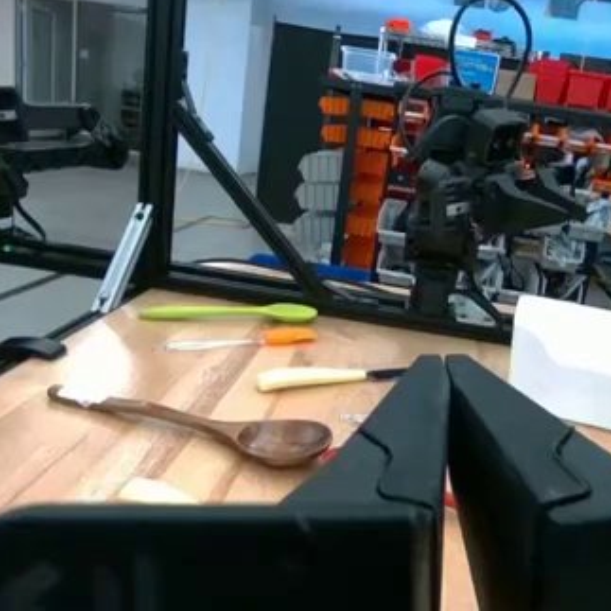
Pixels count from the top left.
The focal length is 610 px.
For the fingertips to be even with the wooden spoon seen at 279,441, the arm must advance 28.0 centimeters.
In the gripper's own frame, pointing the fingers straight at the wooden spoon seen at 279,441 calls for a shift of 8.7 centimeters left and 21.6 centimeters down.
